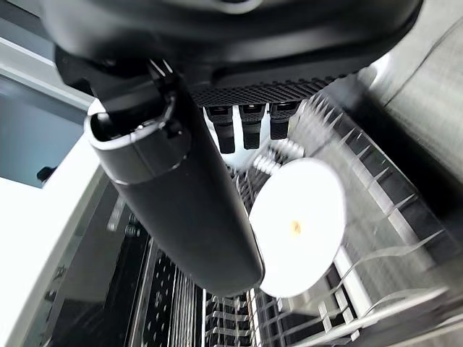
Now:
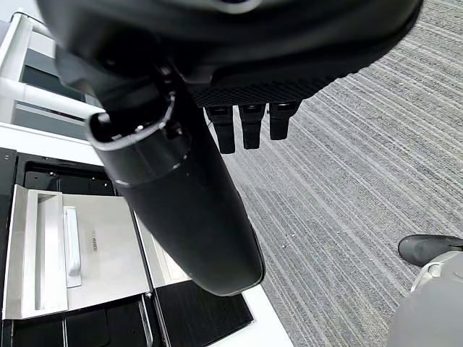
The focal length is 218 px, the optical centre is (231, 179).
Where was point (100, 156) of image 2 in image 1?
on the gripper
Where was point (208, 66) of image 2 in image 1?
on the gripper
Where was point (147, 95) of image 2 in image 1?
on the gripper
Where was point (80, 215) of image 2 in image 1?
hidden
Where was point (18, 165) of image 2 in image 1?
hidden
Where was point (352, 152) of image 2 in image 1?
out of view
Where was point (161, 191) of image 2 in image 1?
on the gripper
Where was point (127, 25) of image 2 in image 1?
on the gripper
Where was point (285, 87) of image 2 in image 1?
on the gripper
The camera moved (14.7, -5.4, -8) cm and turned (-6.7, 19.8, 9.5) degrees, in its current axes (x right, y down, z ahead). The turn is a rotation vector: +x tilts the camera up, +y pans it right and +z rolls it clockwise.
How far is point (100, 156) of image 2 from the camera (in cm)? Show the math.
In image 1: it moves with the camera, so can't triangulate
Depth ≈ 5.6 cm
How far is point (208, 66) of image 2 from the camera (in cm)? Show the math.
In image 1: it moves with the camera, so can't triangulate
Depth ≈ 5.4 cm
